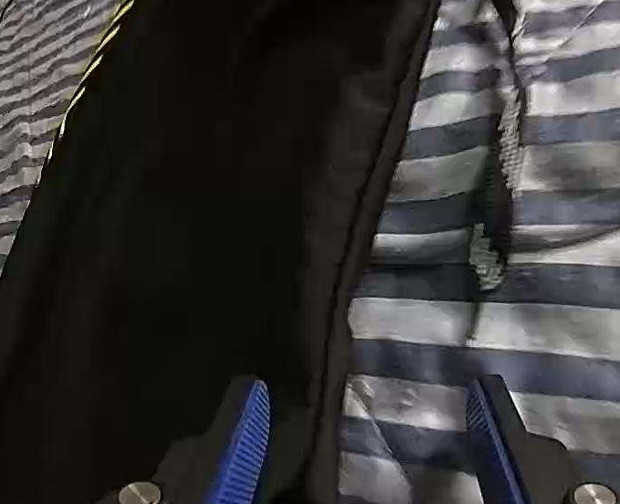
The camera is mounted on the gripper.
1. point (604, 416) vs point (180, 362), which is further away
Point (180, 362).
2. Taking 140 millimeters as the threshold, is point (238, 460) beyond it from the camera?
No.
3. Looking at this photo, what's the depth of point (442, 137)? Answer in mm.
154 millimeters.
4. how far away is point (180, 362) from point (277, 277)
Answer in mm.
46 millimeters.
5. Is point (587, 227) less than 200 millimeters out from the lens?
Yes.
6. Taking depth into account, what's the distance between point (238, 460) and point (360, 61)? Answer in mm.
125 millimeters.
7. Quick check: how far is point (587, 227) from point (604, 416)? Answer in mm.
45 millimeters.
8. What depth would a depth sensor at the camera report for point (277, 277)? Answer in mm.
156 millimeters.
